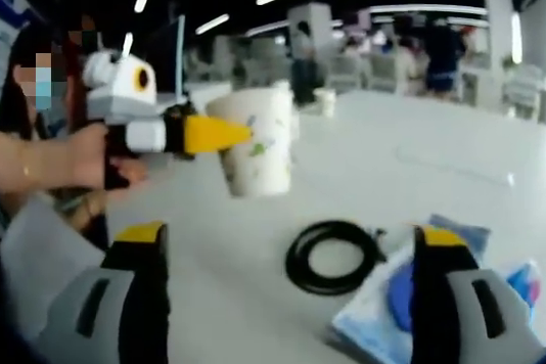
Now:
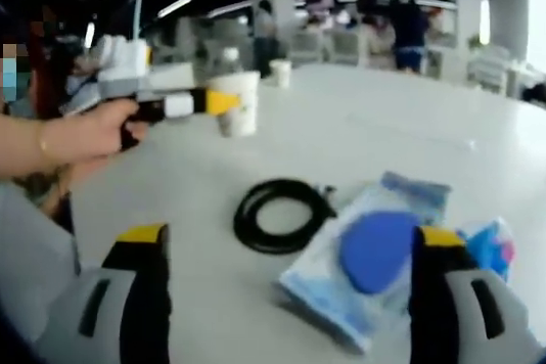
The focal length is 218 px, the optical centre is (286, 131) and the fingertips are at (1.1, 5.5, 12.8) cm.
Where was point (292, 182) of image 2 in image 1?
[344, 224]
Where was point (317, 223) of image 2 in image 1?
[368, 266]
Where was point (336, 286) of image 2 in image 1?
[384, 328]
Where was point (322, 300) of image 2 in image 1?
[371, 341]
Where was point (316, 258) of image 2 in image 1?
[367, 300]
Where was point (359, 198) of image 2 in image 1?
[407, 242]
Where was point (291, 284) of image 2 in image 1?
[343, 326]
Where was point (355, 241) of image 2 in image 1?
[403, 285]
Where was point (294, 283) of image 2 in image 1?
[346, 325]
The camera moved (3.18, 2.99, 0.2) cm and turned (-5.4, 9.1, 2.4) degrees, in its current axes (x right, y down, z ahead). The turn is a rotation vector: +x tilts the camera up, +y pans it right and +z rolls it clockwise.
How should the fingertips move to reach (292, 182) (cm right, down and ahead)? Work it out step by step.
Same point in image 1: (344, 224)
Lens distortion: too large to triangulate
Depth by eye ~ 28.5 cm
Right of the camera ~ 0.9 cm
Down from the camera ~ 6.8 cm
Offset = (right, down, depth) - fingertips = (0.9, 6.8, 28.5) - (1.1, 5.5, 12.8) = (-0.2, 1.3, 15.7) cm
Between the fingers? no
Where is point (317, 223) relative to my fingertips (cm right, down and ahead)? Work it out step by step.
Same point in image 1: (368, 266)
Lens distortion: too large to triangulate
Depth by eye ~ 22.3 cm
Right of the camera ~ 3.4 cm
Down from the camera ~ 10.1 cm
Offset = (right, down, depth) - fingertips = (3.4, 10.1, 22.3) - (1.1, 5.5, 12.8) = (2.3, 4.6, 9.5) cm
Between the fingers? no
